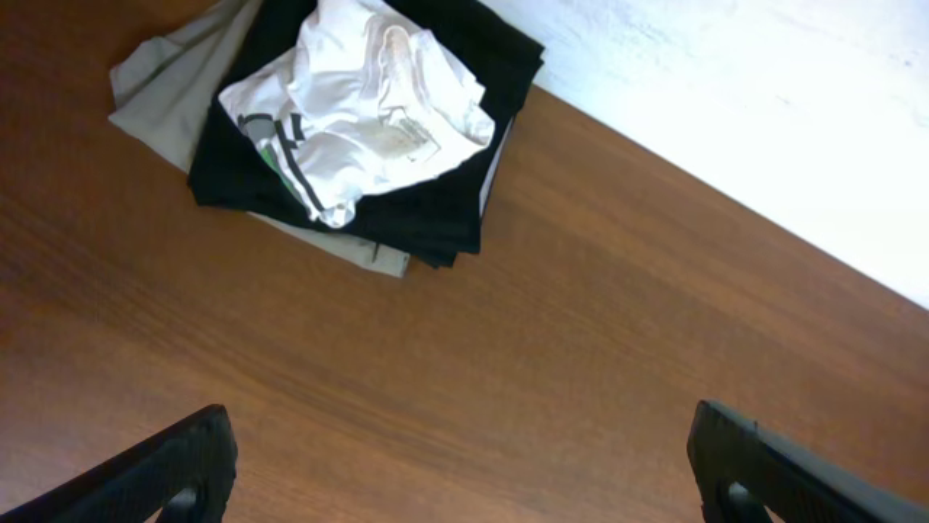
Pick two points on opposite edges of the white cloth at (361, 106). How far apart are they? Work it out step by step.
True size ~ 17.7 cm
Opposite edges: (278, 172), (438, 45)
Size in the image = sqrt((438 - 278)**2 + (172 - 45)**2) = 204 px
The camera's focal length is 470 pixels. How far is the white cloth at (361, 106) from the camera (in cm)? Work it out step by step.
Depth = focal length * true size / size in the image = 470 * 17.7 / 204 = 40.8 cm
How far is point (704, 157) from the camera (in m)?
0.547
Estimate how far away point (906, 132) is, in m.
0.424
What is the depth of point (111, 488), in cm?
6.3
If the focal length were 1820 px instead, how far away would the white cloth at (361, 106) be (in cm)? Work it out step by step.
Depth = focal length * true size / size in the image = 1820 * 17.7 / 204 = 157.9 cm
